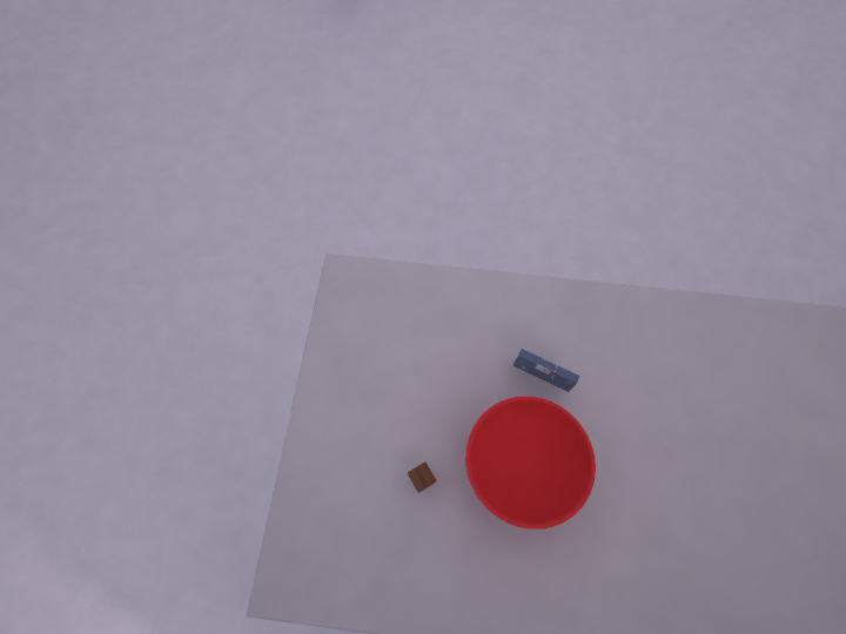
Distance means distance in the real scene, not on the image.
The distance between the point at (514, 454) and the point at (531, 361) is 5.1 inches.
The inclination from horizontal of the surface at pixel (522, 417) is 41°.
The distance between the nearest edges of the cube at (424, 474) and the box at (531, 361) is 7.5 inches.
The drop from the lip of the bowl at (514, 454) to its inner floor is 2.1 inches.
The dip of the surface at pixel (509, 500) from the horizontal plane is 32°.
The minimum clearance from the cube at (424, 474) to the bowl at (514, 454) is 1.7 inches.
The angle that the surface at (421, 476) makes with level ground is 0°.
